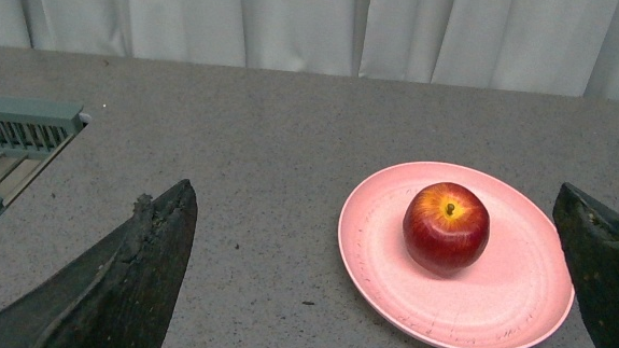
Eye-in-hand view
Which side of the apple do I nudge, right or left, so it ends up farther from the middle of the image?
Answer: Left
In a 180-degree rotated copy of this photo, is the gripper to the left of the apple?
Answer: No
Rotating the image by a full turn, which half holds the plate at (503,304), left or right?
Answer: Right
